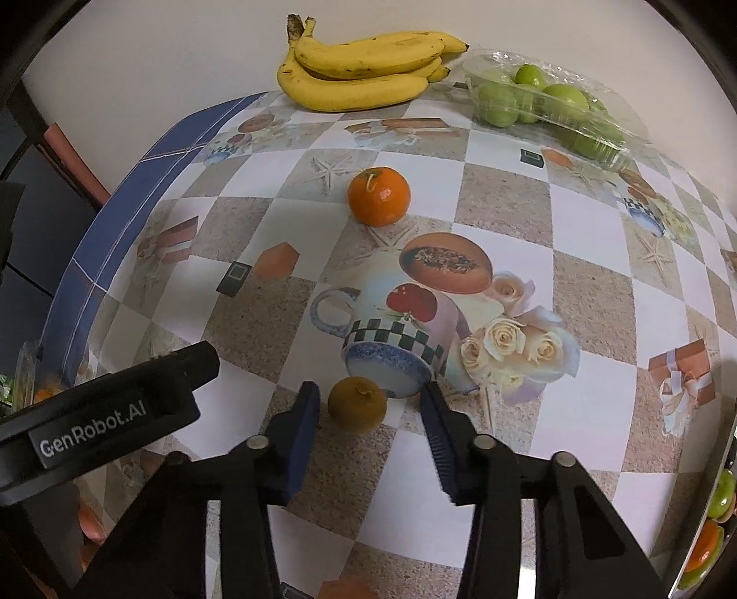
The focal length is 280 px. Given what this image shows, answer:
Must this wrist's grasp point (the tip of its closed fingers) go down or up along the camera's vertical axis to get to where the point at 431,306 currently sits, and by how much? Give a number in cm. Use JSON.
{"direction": "up", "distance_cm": 4.2}

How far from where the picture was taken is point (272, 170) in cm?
21.4

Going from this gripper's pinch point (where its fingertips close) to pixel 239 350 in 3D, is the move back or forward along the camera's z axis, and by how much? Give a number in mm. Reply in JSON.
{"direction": "forward", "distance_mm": 24}

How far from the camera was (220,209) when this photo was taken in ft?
0.680

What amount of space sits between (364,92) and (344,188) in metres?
0.136

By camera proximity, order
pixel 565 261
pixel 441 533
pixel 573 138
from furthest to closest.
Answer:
pixel 573 138 > pixel 565 261 > pixel 441 533

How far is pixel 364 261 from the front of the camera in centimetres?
16.1

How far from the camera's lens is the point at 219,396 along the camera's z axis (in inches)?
5.67

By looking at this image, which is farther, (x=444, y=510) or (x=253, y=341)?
(x=253, y=341)

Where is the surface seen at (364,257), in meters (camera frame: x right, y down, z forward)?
(-0.002, -0.034, 0.162)

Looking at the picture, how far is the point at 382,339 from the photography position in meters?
0.141

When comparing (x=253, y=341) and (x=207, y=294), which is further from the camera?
(x=207, y=294)

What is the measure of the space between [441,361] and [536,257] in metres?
0.087

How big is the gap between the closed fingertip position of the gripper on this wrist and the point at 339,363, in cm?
2.3

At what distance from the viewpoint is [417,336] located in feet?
0.455

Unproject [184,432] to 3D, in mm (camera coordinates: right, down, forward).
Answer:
(-113, 72, 138)

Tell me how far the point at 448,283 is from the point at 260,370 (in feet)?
0.373

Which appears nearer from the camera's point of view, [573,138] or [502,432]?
[502,432]

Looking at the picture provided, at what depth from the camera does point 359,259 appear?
0.533ft

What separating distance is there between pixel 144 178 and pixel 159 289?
0.929ft

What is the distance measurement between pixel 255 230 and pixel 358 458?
0.165m

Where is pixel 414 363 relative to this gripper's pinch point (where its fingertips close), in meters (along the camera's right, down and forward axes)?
(0.022, -0.014, 0.005)

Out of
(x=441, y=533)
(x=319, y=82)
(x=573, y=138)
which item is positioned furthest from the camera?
(x=319, y=82)

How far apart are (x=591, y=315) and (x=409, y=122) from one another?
22.0cm

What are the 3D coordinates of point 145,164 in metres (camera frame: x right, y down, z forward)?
(-0.389, -0.267, 0.327)

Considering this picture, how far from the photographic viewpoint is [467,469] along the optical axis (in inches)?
2.67

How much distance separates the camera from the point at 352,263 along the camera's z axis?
16.2 centimetres
